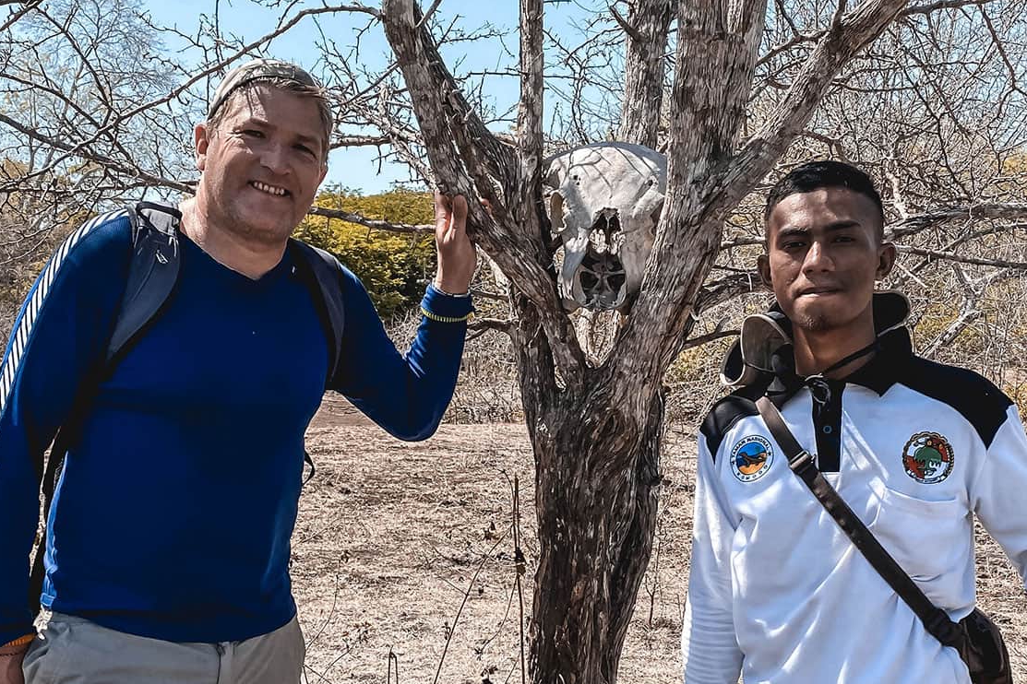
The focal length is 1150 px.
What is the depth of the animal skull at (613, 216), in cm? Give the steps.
Edge pixels: (603, 142), (603, 311)
Physical size ≈ 33.2 cm
Size in pixels = 311 − 142 = 169 px
Depth = focal length × physical size ÷ size in pixels = 1150 × 33.2 ÷ 169 = 225.9 cm
